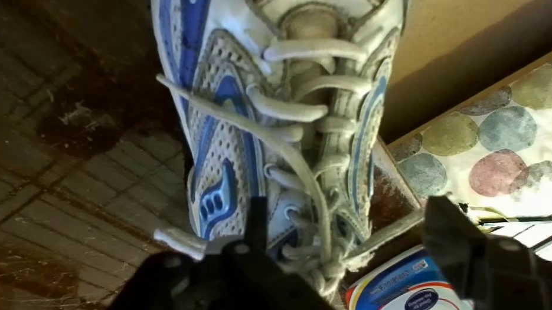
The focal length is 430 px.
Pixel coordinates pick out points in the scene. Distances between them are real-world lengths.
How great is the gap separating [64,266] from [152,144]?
0.127 metres

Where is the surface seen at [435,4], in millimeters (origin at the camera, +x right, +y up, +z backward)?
(409, 387, -1127)

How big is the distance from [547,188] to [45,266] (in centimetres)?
120.8

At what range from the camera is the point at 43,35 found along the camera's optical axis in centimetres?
19.4

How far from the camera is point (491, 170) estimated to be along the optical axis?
44.06 inches

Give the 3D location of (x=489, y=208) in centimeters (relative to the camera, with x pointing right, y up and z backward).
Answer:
(56.4, -14.4, -115.0)

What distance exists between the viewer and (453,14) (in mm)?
1159

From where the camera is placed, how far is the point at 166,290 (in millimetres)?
109

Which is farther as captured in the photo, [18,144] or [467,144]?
[467,144]

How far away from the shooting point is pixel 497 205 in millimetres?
1147

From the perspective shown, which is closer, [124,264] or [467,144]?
[124,264]

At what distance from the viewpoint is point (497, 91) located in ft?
3.820

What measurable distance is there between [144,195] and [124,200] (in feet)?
0.043

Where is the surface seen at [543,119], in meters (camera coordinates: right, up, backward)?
(0.666, 0.087, -1.092)

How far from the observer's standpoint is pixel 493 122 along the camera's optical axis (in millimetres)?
1123

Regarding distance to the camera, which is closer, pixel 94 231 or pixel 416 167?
pixel 94 231

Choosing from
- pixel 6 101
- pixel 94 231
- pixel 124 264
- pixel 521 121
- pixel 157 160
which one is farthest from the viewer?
pixel 521 121

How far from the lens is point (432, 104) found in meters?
1.336

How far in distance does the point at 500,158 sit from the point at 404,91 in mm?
325

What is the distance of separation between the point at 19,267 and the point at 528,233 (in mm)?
1333

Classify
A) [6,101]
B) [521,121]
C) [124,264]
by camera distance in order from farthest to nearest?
[521,121] > [124,264] > [6,101]

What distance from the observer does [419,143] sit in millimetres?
1196

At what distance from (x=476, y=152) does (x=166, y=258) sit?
1145mm
